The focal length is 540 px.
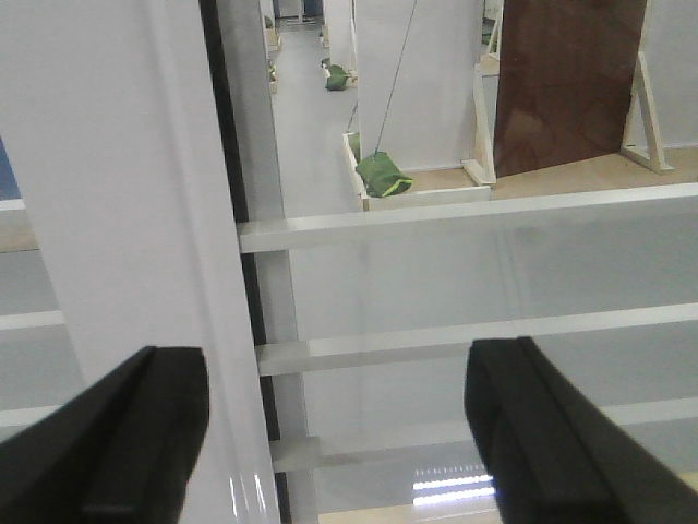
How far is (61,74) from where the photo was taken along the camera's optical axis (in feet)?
0.694

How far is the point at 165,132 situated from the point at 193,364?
141 mm

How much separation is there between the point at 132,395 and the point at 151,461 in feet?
0.056

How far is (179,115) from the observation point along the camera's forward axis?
221 millimetres

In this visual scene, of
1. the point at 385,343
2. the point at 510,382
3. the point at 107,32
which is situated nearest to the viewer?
the point at 510,382

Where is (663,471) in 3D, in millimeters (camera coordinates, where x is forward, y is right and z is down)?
(79, 46, 33)

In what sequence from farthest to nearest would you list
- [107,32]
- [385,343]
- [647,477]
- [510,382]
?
[385,343] → [107,32] → [510,382] → [647,477]

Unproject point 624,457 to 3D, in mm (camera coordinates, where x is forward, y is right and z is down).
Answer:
(79, 41, 32)

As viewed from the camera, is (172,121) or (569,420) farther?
(172,121)

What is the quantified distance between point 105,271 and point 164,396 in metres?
0.165

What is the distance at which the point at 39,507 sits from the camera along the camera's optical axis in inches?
2.71

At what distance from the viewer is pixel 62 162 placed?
225 mm

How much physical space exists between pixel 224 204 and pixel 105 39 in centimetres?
7.9

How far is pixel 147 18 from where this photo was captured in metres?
0.206

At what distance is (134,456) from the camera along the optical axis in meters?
0.086

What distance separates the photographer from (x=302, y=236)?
0.270m

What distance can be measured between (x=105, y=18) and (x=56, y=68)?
0.028 m

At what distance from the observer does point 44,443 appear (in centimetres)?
8.0

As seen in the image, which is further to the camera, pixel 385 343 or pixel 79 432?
pixel 385 343

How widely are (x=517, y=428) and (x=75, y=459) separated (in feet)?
0.222

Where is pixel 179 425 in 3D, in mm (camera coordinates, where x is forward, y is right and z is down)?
(96, -28, 33)

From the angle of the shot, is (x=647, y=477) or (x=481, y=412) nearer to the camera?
(x=647, y=477)

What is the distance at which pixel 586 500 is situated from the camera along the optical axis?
0.237 ft
